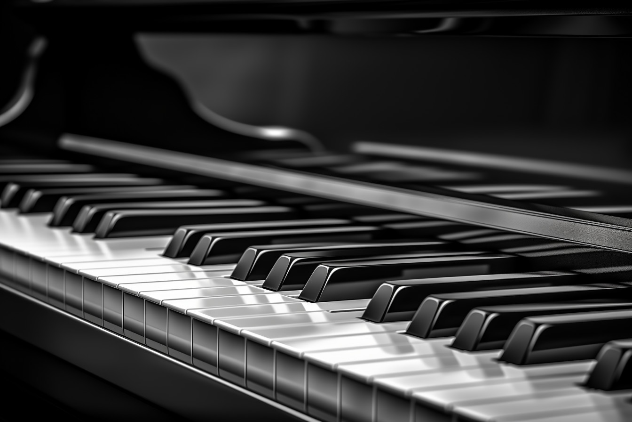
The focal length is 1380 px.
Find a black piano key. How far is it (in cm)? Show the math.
Pixel: (396, 269)
Opposite edges: (303, 288), (517, 258)
Span in the image = sqrt((517 - 303)**2 + (288 - 258)**2) = 216 px
Real span ~ 8.1 cm
Depth = focal length * real span / span in the image = 1380 * 8.1 / 216 = 51.8 cm
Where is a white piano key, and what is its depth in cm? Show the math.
Pixel: (257, 309)
Opposite edges: (164, 305), (365, 301)
Span in the image = sqrt((365 - 164)**2 + (305 - 301)**2) = 201 px
Real span ~ 7.2 cm
Depth = focal length * real span / span in the image = 1380 * 7.2 / 201 = 49.4 cm
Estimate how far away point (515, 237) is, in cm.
55.0
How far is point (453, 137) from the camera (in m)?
0.608
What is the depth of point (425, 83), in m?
0.626
